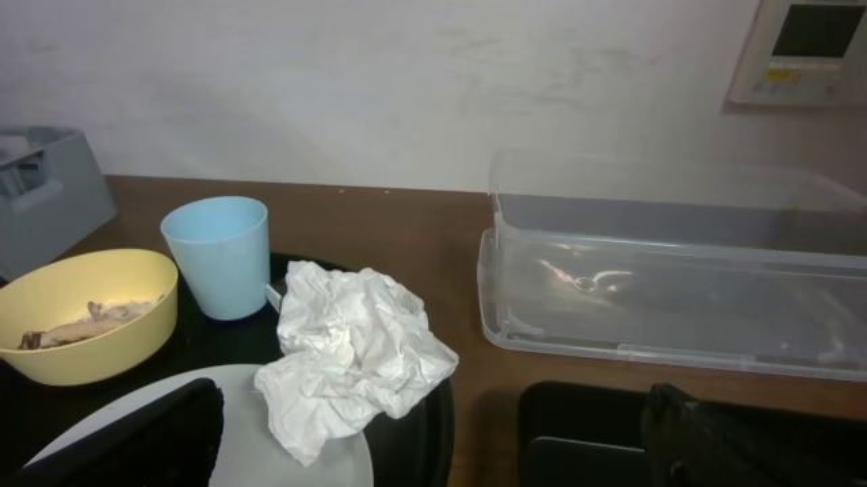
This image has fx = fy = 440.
Prompt: Is a right pan the correct fix for the yellow bowl at 113,276 being off-centre?
Response: no

Prompt: If a hook dragged the light-blue cup horizontally until it lined up with the picture's centre, would it move right or left?
Response: right

